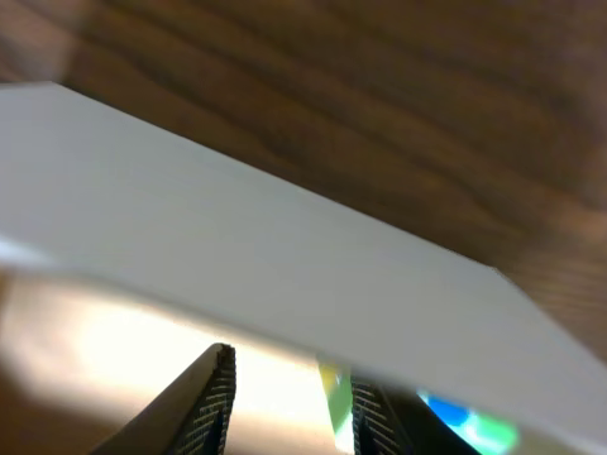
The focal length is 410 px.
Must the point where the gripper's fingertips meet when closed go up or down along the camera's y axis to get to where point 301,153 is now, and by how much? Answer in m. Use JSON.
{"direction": "up", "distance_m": 0.062}

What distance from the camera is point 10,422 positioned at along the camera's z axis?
0.181m

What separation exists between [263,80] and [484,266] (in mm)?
119

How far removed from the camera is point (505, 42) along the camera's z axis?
146 mm

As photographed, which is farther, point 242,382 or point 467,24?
point 242,382

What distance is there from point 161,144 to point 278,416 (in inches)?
5.44

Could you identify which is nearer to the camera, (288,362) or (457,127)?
(457,127)

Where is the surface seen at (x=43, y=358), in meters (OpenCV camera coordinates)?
(-0.112, 0.056, 0.172)

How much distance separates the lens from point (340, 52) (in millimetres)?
141

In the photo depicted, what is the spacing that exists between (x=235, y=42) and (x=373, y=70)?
0.159ft

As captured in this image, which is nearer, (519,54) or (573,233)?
(519,54)

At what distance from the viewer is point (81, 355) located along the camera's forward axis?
0.567ft

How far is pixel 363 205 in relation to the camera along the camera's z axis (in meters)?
0.162

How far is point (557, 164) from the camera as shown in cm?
16.4

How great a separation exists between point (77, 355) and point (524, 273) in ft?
0.645

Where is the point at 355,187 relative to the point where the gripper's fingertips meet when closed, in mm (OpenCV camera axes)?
(23, -50, 64)

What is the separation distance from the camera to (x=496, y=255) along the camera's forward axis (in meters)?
0.176

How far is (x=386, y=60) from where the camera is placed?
144 millimetres

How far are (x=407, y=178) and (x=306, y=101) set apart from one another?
49 mm

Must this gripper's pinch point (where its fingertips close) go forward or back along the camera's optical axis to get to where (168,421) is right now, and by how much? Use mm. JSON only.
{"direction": "back", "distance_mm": 31}

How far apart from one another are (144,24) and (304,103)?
5.8 cm

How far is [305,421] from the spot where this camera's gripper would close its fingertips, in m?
0.118

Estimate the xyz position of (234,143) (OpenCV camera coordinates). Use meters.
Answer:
(-0.025, -0.031, 0.148)

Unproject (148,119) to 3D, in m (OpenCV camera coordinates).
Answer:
(-0.055, -0.038, 0.143)

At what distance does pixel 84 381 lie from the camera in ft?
0.582

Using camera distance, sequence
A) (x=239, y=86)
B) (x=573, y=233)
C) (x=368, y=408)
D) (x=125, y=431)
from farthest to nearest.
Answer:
(x=573, y=233), (x=239, y=86), (x=368, y=408), (x=125, y=431)

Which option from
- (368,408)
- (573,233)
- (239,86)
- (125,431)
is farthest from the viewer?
(573,233)
